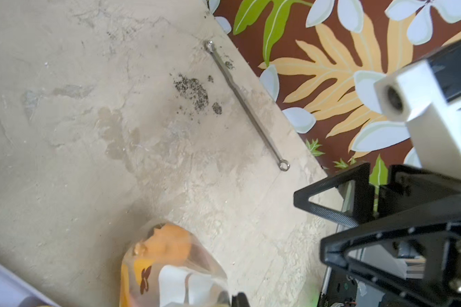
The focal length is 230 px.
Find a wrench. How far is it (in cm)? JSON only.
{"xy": [284, 165], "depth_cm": 41.8}
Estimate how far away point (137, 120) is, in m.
0.280
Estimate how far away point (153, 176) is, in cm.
27.4
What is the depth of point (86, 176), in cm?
23.2
